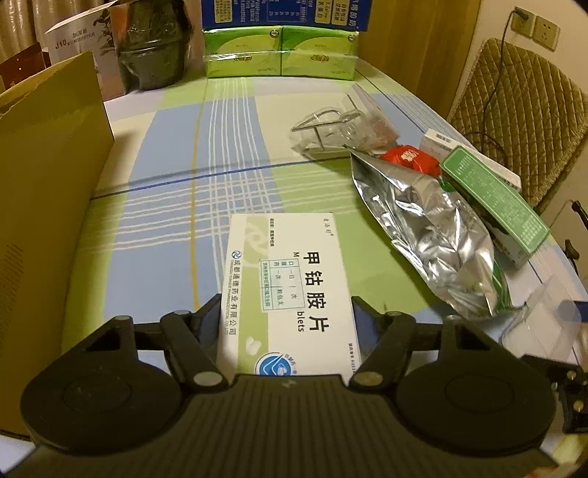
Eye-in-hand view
How much further from the camera does the point at (270, 77) appear to be than the point at (120, 205)?
Answer:
Around 20.3 centimetres, I think.
Is the point at (474, 43) out past 20 centimetres from the camera? True or false?
Answer:
true
Estimate, in the real 3D scene, the distance from the point at (120, 205) to the point at (267, 346).
Answer:
Around 19.1 centimetres, point to point.
Guess how far the point at (161, 306) is from the lens.
Answer:
The point at (161, 306) sits about 16.2 centimetres away.
If you measured from the camera, how much farther would the point at (200, 84) be than the point at (267, 346)?
Answer:
Around 27.7 centimetres deeper.
